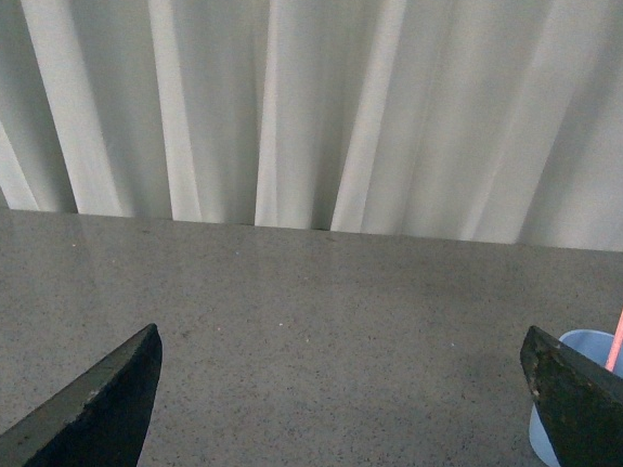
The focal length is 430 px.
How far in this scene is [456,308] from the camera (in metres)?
0.530

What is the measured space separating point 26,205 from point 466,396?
703mm

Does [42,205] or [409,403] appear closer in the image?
[409,403]

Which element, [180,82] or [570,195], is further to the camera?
[570,195]

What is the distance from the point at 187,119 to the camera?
570mm

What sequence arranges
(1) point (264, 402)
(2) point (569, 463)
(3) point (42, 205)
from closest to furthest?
(2) point (569, 463) → (1) point (264, 402) → (3) point (42, 205)

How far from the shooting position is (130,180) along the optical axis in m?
0.665

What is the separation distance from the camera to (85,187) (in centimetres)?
65.9

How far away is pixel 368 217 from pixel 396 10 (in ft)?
0.927

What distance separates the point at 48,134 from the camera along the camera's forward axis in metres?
0.653

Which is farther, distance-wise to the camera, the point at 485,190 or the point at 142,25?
the point at 485,190

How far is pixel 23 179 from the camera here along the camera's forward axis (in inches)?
25.88

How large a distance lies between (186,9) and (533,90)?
43.3 cm

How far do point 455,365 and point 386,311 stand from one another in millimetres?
103

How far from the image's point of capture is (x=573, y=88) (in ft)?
1.834

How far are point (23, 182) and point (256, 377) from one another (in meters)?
0.516

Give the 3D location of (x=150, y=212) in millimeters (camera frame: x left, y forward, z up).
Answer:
(266, 704, 34)

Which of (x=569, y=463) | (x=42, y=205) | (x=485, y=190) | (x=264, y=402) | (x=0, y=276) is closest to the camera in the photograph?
(x=569, y=463)

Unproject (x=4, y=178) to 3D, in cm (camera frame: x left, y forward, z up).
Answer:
(48.5, 66.6, 8.8)

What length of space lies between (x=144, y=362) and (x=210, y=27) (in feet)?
1.759

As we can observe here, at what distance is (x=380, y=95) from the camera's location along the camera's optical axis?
553 mm

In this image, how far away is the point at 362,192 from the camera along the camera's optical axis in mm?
633

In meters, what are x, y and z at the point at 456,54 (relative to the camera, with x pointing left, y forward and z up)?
(-0.181, 0.551, 0.222)
